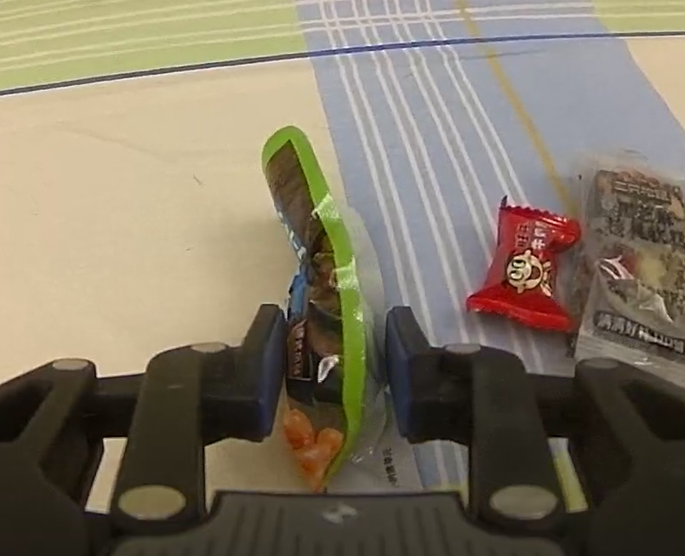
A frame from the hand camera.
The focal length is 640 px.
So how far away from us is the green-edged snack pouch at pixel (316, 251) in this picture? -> 0.149 metres.
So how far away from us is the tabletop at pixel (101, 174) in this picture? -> 0.209 metres.
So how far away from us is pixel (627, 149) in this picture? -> 0.226 metres.
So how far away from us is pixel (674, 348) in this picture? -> 0.158 metres.
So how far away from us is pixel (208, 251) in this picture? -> 0.194 metres.
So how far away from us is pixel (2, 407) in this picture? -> 0.084 metres.
